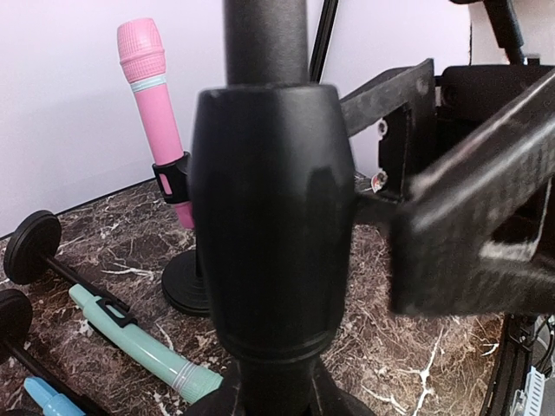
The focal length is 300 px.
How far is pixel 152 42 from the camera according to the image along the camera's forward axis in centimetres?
23.1

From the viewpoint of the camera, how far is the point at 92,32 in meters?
0.357

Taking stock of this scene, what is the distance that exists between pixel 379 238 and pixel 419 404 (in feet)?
1.071

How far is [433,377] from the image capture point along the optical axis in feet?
1.061

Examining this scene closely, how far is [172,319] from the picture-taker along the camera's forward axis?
34.8 cm

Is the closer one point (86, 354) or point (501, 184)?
point (501, 184)

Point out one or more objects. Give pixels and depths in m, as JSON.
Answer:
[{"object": "pink microphone", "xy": [156, 104], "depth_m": 0.260}]

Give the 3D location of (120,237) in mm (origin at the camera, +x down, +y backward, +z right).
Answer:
(46, -440, -242)

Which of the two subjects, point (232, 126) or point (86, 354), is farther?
point (86, 354)

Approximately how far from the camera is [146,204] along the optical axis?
51.8cm

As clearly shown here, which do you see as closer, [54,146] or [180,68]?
[54,146]

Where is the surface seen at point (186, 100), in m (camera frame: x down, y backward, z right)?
(-0.225, -0.574, -0.175)

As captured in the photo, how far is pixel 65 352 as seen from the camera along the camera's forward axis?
0.271 meters

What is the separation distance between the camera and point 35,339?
268mm

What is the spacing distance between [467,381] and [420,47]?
0.711 metres

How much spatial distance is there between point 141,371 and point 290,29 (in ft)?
1.173

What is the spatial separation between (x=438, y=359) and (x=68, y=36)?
738 millimetres

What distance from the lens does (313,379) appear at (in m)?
0.069
